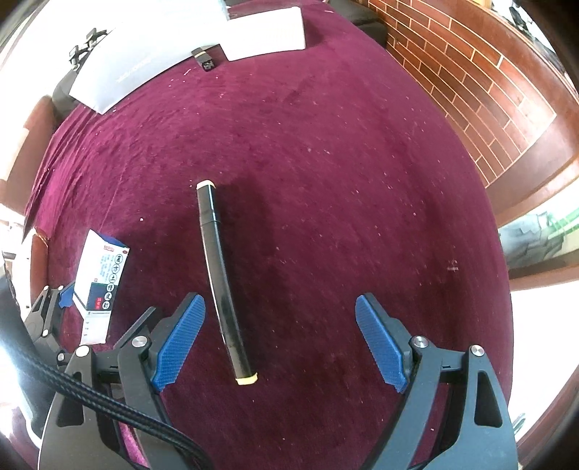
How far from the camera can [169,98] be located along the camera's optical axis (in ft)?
0.687

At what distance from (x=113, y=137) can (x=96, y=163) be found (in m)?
0.043

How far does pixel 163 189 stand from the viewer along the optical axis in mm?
172

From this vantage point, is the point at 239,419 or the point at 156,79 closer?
the point at 239,419

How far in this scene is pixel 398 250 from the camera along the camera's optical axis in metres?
0.124

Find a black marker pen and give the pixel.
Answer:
[220,282]

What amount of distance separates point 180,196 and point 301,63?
0.602 ft

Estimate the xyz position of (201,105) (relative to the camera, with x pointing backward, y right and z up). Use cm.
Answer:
(-19.1, -8.3, 14.0)

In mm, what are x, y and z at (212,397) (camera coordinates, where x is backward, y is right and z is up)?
(-124, -49, -111)

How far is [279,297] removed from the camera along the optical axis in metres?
0.133

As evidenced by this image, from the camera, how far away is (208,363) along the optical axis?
13.0cm

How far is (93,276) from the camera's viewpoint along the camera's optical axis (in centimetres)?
13.3

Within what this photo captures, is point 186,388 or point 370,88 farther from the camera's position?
point 370,88

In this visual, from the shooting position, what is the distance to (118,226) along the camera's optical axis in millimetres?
176

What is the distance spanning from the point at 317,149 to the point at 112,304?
0.728ft

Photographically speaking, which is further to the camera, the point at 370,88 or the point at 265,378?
the point at 370,88

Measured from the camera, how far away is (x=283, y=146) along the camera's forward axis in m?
0.158

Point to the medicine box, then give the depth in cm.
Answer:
(101, 285), 14.2 cm

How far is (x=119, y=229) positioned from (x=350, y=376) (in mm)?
228
